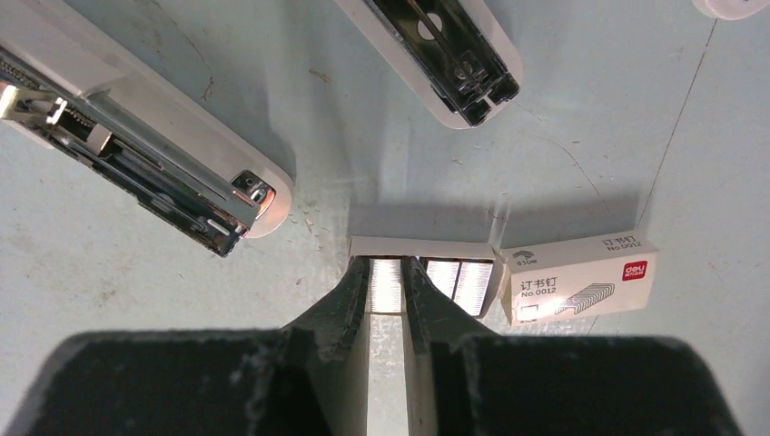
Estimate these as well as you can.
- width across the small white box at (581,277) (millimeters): 31
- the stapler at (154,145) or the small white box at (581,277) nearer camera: stapler
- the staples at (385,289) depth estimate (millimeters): 151
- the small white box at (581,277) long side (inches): 2.1
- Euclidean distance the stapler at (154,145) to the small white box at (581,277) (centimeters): 14.7
